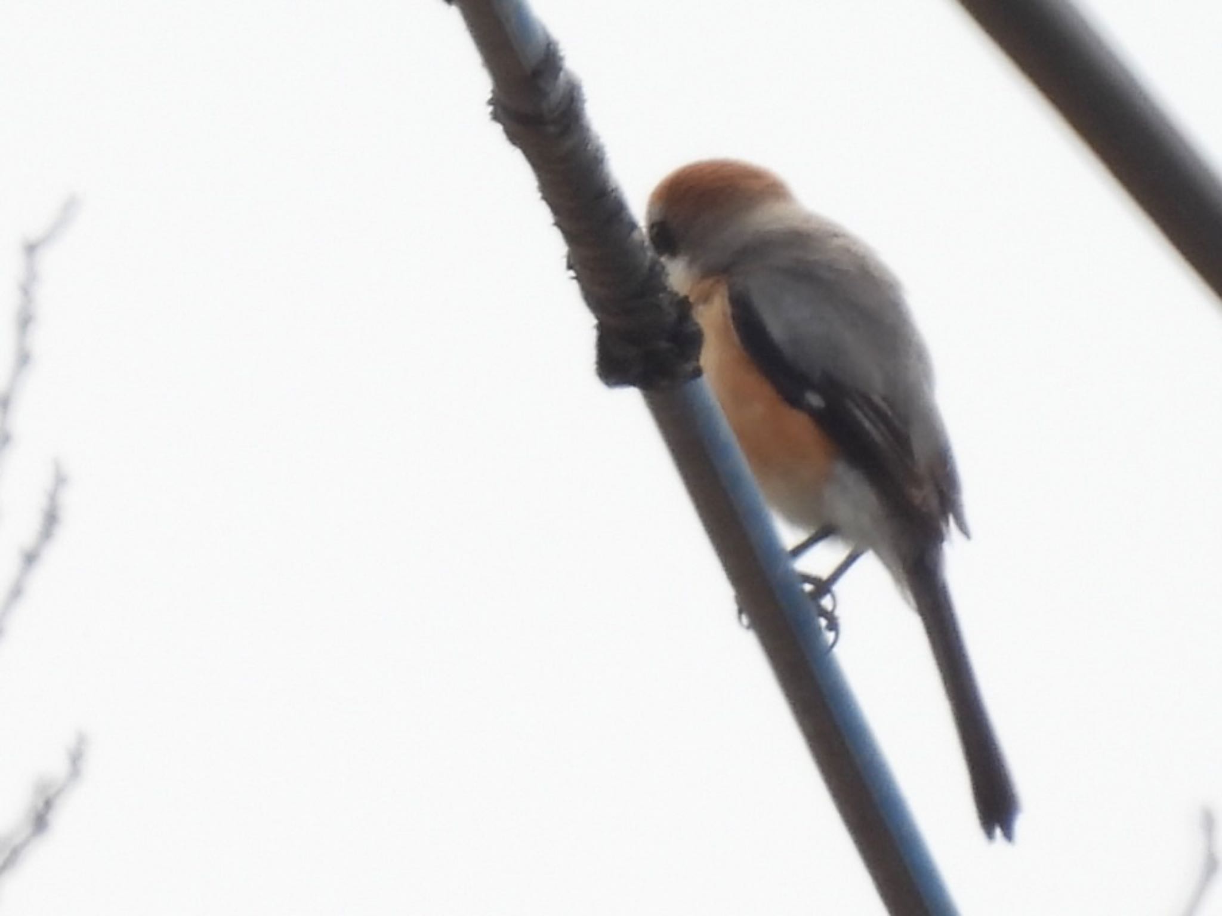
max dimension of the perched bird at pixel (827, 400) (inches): 7.0
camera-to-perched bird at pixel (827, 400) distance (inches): 25.3
